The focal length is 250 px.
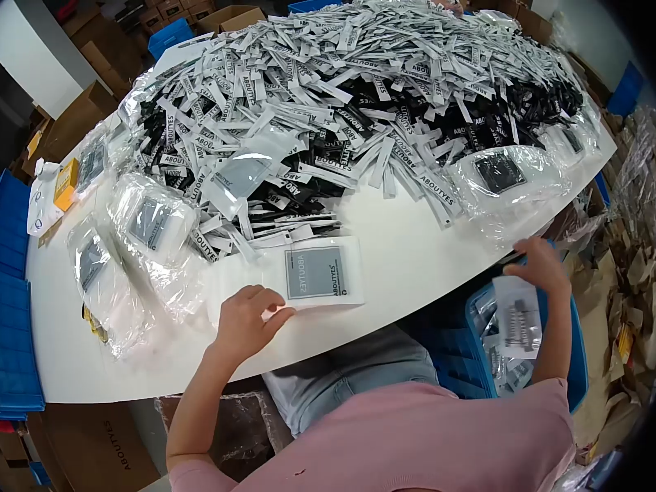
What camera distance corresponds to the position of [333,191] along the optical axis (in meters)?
0.49

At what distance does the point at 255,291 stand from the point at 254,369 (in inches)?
7.03

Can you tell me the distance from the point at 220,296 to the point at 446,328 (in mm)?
610

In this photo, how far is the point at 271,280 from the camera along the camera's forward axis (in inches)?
16.32

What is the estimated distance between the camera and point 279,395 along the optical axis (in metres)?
0.51

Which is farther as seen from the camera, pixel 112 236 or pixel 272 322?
pixel 112 236

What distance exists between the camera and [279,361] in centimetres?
39.9

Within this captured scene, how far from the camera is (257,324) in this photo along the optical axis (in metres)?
0.30

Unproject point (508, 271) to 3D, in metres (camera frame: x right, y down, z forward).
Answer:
(0.329, 0.045, 0.367)

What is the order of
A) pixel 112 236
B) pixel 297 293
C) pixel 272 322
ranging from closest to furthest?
pixel 272 322
pixel 297 293
pixel 112 236

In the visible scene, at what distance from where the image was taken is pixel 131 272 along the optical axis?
0.43m

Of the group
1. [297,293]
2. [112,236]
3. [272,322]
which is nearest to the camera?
[272,322]

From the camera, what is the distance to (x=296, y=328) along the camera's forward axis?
408mm

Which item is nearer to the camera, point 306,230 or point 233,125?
point 306,230

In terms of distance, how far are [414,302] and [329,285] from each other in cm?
15.8

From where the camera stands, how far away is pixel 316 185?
1.510 feet

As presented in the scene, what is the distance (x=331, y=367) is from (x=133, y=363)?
45.5 centimetres

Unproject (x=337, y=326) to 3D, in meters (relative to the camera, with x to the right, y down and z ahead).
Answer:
(0.018, 0.136, 0.413)

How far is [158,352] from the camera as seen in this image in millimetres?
409

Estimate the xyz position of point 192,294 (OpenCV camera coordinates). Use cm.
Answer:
(-24.3, 9.0, 40.2)

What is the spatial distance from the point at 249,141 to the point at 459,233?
461mm

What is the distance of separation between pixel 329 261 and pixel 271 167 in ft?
0.65
